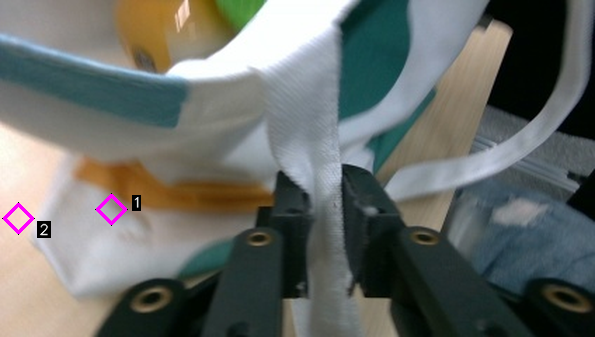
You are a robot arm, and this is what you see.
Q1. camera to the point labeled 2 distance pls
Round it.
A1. About 20 centimeters.

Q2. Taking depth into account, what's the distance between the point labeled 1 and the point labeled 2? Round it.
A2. About 7 centimeters.

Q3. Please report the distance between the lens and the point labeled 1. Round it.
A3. About 19 centimeters.

